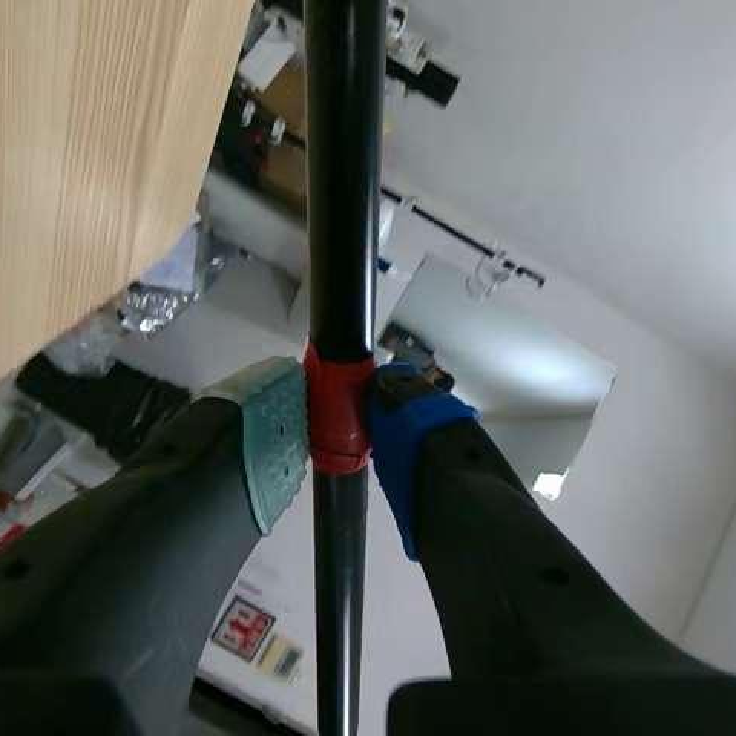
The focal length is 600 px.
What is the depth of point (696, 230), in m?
1.78
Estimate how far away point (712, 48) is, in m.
1.23
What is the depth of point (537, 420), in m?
2.52
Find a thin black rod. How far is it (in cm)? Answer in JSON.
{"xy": [339, 494], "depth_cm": 12.6}
